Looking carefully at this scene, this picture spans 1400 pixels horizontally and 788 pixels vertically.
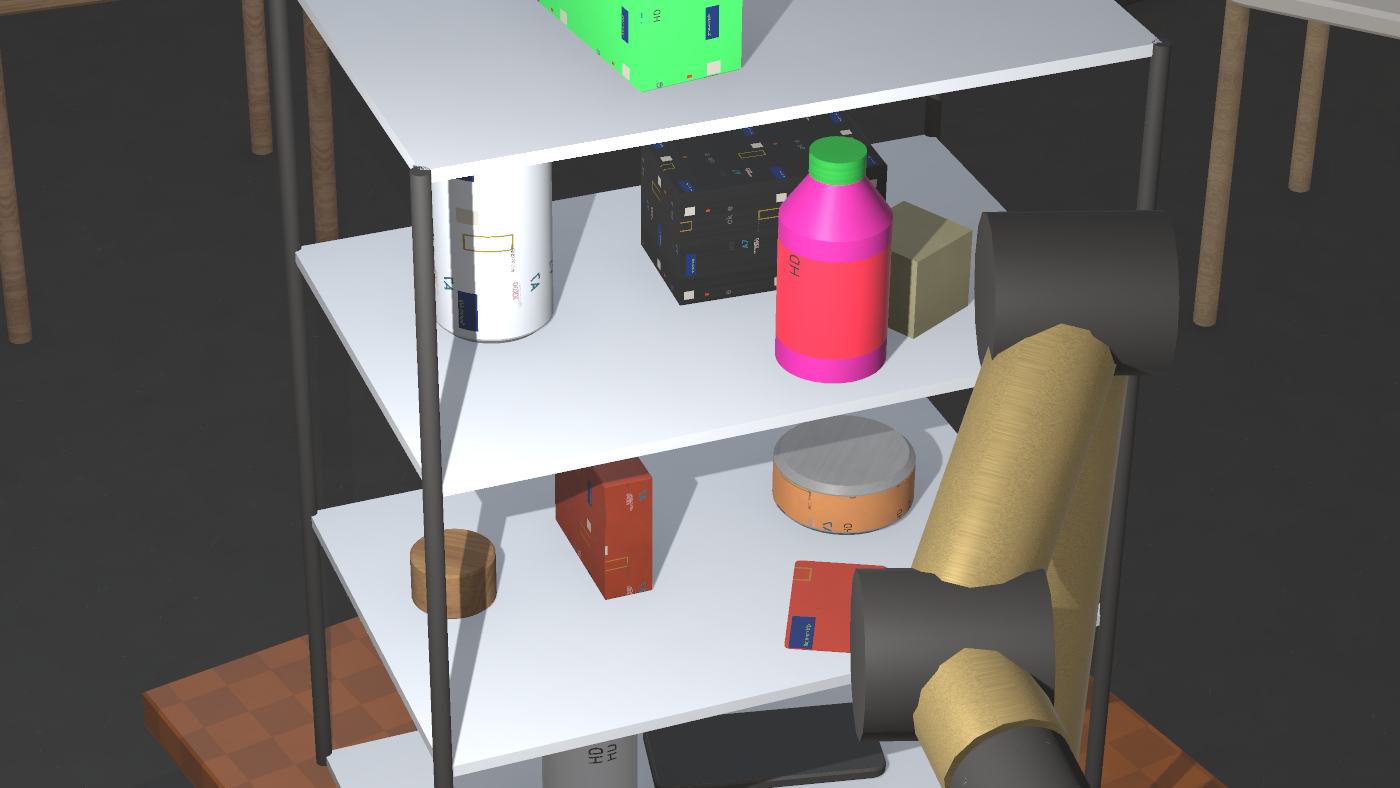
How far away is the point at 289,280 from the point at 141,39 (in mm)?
2876

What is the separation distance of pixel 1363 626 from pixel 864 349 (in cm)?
189.4

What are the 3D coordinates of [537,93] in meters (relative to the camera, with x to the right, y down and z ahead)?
(-0.081, -0.150, 1.662)

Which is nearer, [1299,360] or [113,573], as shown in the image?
[113,573]

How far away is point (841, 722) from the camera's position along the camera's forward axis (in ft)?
6.905

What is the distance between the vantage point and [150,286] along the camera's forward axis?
411.3 cm

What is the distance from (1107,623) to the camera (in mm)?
1910

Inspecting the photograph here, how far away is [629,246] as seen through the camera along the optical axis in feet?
6.230

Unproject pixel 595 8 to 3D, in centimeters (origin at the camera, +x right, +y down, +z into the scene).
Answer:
(-5.3, -19.5, 168.7)

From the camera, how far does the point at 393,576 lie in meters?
1.935

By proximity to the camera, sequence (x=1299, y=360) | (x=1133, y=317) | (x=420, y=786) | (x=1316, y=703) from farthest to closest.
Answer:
1. (x=1299, y=360)
2. (x=1316, y=703)
3. (x=420, y=786)
4. (x=1133, y=317)

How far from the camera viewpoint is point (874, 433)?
2.006 meters

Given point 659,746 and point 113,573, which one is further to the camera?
point 113,573

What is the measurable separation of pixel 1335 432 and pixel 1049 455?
2419 mm

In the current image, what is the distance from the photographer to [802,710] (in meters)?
2.115

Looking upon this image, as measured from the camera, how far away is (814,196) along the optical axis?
1736 millimetres

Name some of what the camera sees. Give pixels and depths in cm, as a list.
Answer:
- bottle (833, 269): 174.0 cm
- box (609, 523): 189.0 cm

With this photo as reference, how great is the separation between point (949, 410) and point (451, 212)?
7.122 ft
